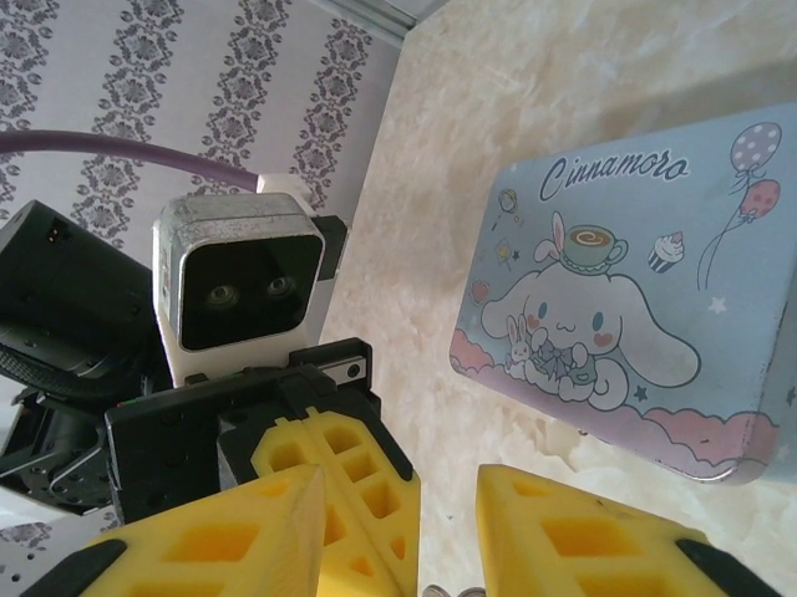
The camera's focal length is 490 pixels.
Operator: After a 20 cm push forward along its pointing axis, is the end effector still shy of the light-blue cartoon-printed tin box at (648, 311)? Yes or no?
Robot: no
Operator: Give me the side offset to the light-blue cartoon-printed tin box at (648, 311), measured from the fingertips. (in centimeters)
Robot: right by 9.6 cm
